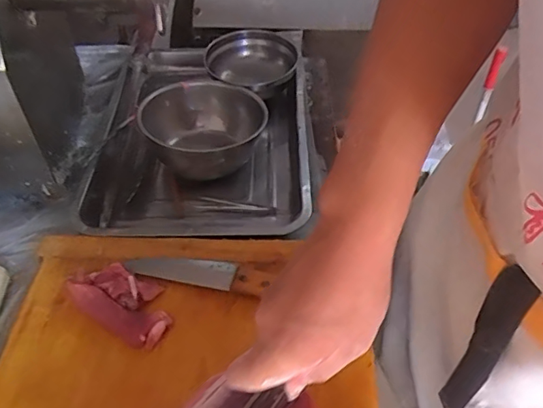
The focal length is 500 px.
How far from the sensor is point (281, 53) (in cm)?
79.9

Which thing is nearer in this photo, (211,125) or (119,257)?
(119,257)

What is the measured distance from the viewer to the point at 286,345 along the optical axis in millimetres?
323

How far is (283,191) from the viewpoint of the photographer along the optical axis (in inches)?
25.63

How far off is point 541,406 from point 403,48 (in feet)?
1.065

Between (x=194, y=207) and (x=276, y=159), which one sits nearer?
(x=194, y=207)

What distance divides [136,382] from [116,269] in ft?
0.384

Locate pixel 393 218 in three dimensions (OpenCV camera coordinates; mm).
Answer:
(82, 10, 332)

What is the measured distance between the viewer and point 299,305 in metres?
0.327

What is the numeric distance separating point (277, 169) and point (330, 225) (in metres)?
0.395

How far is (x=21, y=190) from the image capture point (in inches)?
25.18

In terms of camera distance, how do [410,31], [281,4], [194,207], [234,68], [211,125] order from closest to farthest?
[410,31], [194,207], [211,125], [234,68], [281,4]

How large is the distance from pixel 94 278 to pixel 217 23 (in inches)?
24.26

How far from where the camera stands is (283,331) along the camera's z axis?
32.5 centimetres

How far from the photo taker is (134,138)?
70.0 centimetres

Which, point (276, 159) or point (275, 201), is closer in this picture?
point (275, 201)

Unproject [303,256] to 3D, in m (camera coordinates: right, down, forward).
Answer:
(0.022, 0.037, 0.346)

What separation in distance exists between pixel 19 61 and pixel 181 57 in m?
0.269

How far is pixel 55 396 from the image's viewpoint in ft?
1.478

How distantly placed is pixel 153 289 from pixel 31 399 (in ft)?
0.476

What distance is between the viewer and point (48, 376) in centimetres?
46.4

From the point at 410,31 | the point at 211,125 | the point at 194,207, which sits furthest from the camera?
the point at 211,125

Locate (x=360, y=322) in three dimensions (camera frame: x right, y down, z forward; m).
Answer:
(0.059, 0.079, 0.331)
